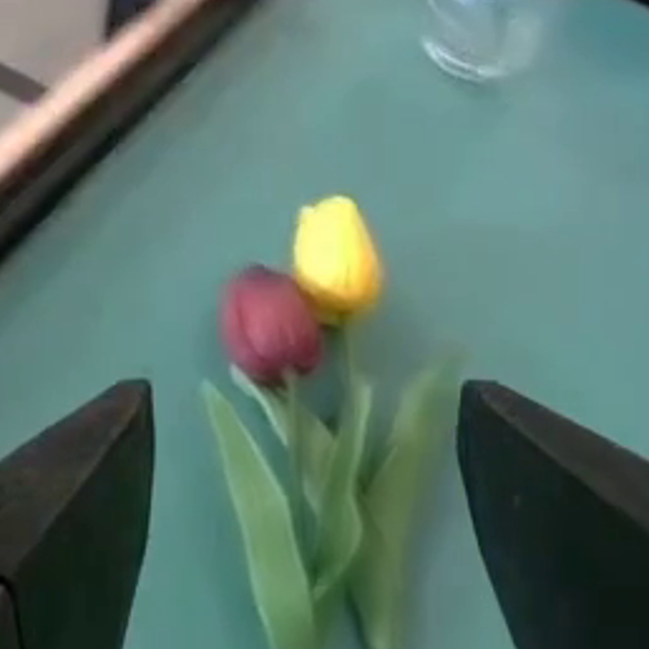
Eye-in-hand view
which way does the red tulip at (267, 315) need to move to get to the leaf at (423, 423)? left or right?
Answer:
Right.
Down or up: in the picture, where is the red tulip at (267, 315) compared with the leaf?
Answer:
Up.
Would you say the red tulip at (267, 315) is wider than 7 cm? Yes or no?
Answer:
No.
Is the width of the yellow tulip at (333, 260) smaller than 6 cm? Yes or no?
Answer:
Yes.
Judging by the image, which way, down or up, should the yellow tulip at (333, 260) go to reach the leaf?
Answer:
Down.
